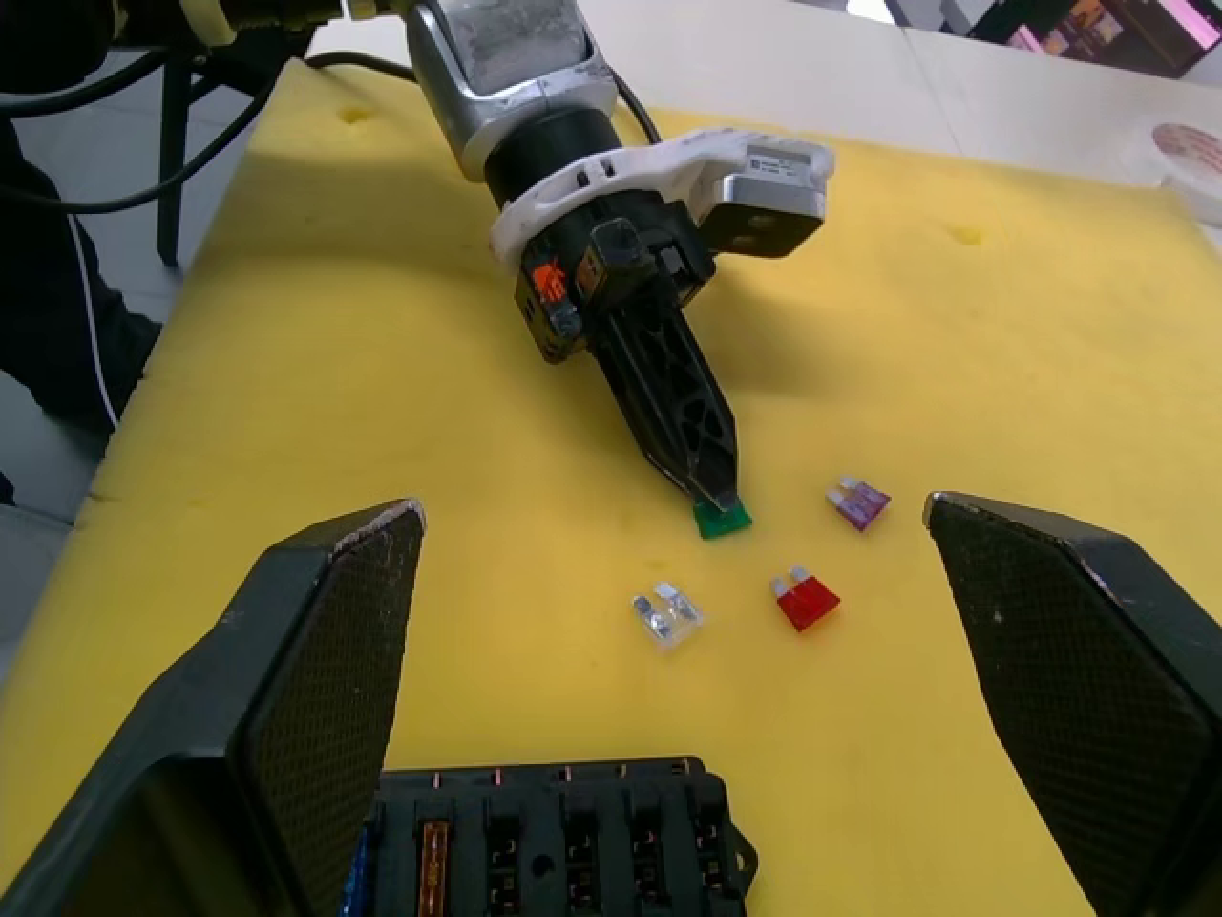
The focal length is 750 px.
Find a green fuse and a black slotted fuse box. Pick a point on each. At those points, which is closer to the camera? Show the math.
Green fuse: at (720, 516), depth: about 25.5 cm
Black slotted fuse box: at (554, 837), depth: about 17.0 cm
Compare the depths: 17.0 < 25.5
Closer: black slotted fuse box
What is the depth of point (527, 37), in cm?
25.0
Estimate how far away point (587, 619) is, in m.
0.229
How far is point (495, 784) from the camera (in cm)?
18.9
